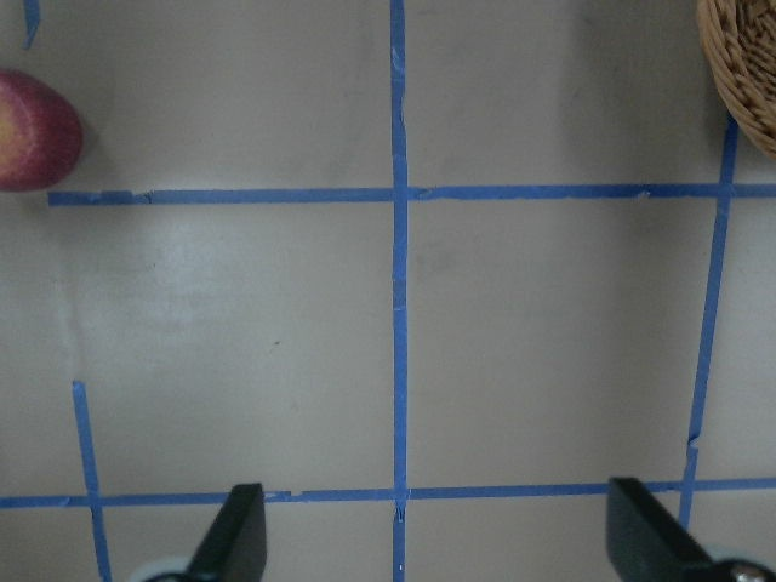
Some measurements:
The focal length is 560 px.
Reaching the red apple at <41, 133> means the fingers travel 22.2 cm to the left, 13.2 cm up and 19.2 cm forward.
